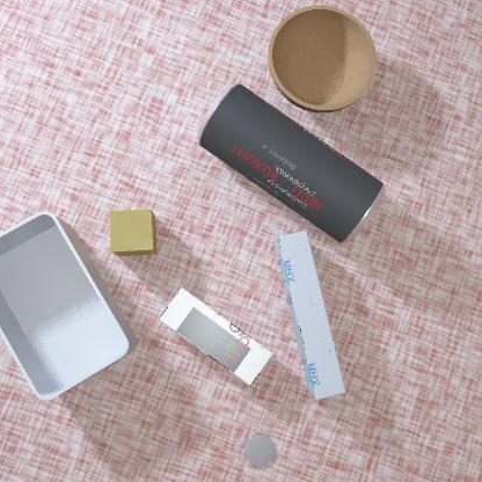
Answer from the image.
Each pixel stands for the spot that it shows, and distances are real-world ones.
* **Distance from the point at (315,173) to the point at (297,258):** 6.2 centimeters
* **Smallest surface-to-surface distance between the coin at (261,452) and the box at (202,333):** 3.7 centimeters
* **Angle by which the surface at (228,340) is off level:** 0°
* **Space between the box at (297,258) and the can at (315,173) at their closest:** 0.7 centimeters
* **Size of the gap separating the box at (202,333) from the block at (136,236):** 3.2 centimeters
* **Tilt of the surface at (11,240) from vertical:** 0°
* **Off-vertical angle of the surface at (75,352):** 90°
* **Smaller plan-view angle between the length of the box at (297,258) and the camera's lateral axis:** 77°
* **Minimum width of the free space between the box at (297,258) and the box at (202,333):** 2.1 centimeters
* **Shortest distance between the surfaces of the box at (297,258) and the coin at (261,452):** 4.2 centimeters
